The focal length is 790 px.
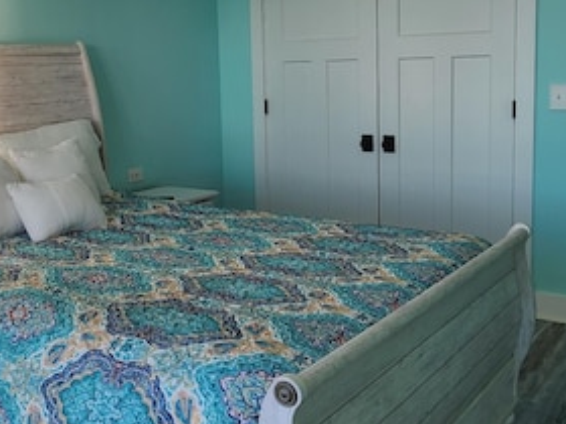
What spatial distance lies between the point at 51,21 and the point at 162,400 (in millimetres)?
2616

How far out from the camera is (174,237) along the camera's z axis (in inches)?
121

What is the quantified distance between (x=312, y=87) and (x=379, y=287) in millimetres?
2530

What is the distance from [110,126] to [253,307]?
2.36 m

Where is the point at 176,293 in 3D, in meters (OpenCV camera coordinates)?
(-0.31, 0.24, 2.33)

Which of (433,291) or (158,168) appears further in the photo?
(158,168)

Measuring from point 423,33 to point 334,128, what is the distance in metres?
0.77

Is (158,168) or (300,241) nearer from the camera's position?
(300,241)

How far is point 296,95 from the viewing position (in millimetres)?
4781

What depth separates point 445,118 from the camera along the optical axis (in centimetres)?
432

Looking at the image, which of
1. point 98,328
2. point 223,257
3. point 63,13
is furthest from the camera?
point 63,13

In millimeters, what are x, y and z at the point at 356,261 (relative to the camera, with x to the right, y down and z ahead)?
(240, 162, 2659)

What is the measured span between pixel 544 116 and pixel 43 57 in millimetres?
2492

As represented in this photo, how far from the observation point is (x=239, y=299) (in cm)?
227

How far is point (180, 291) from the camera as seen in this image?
235 cm

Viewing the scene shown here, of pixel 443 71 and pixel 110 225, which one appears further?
pixel 443 71

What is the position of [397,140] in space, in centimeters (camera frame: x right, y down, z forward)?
(64, -41, 450)

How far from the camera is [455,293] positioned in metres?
2.38

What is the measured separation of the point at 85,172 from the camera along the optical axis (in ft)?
11.4

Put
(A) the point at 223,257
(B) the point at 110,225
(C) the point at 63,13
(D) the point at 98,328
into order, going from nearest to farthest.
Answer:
(D) the point at 98,328
(A) the point at 223,257
(B) the point at 110,225
(C) the point at 63,13

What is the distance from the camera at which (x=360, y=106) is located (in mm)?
4577

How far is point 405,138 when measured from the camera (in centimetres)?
447

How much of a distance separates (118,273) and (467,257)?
1.19m
